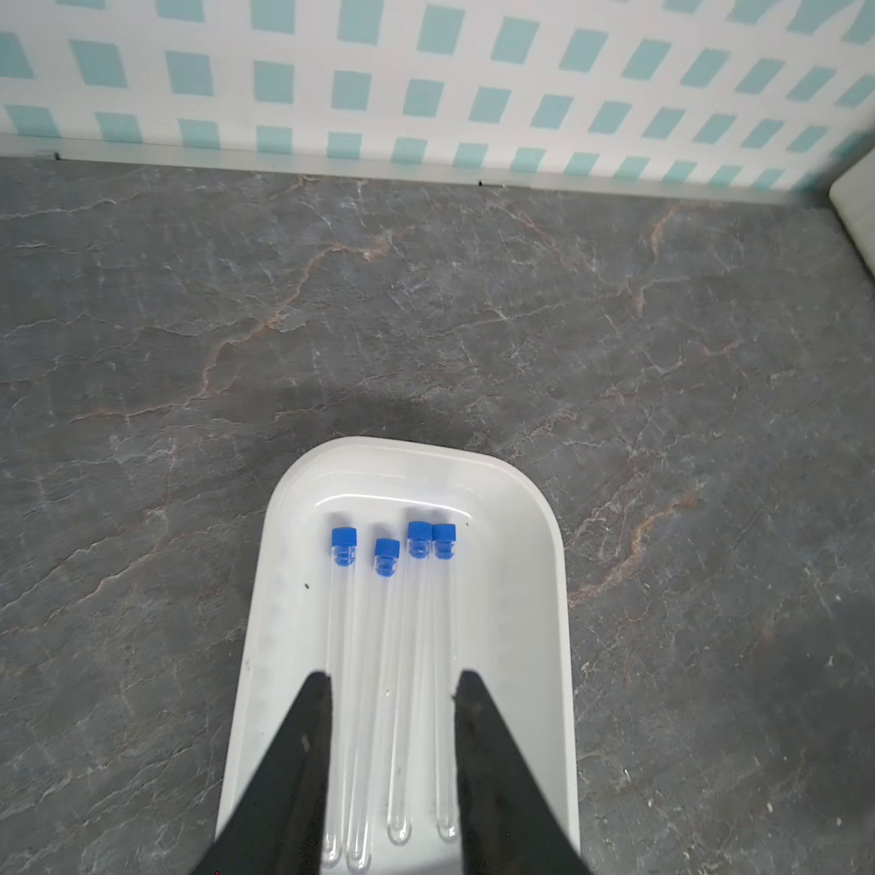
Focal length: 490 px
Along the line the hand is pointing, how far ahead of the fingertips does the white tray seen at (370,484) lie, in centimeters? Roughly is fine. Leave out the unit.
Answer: 19
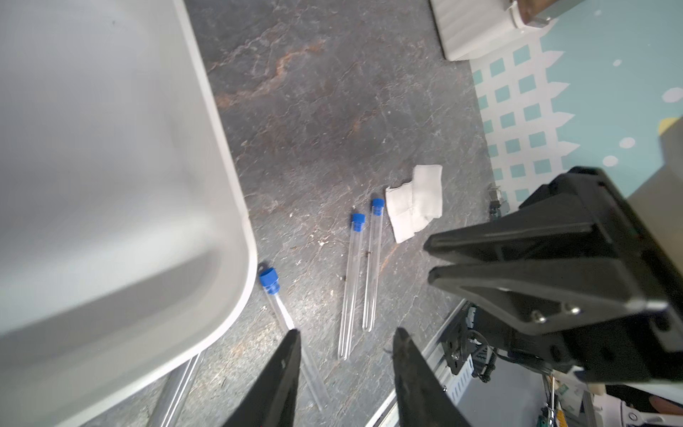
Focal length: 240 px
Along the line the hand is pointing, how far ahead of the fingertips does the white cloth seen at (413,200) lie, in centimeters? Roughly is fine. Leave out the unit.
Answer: 27
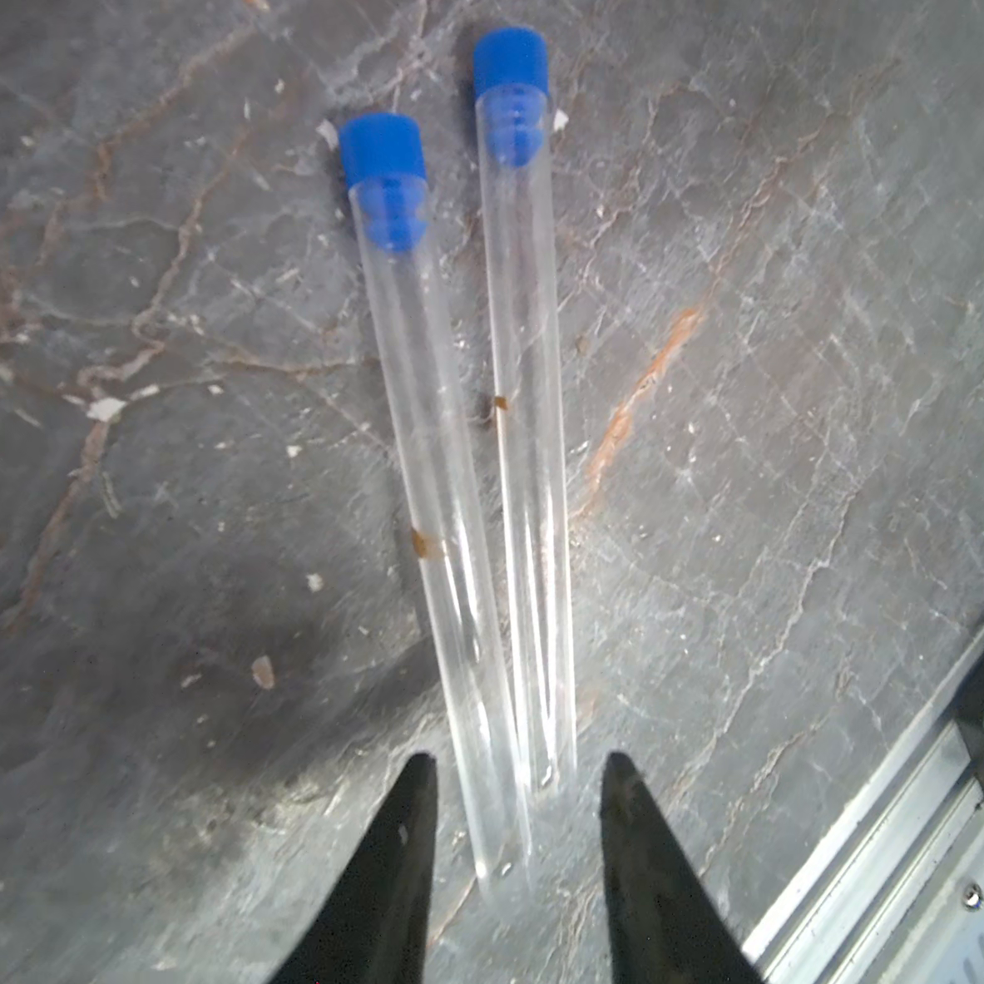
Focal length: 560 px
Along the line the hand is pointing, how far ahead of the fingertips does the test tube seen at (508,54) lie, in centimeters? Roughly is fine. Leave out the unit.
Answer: 8
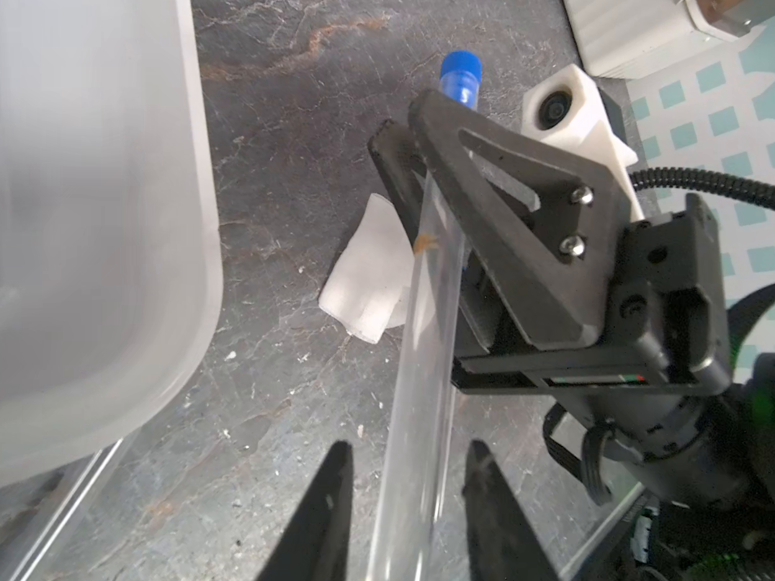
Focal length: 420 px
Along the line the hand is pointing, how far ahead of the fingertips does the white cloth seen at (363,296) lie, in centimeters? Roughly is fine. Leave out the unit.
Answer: 15
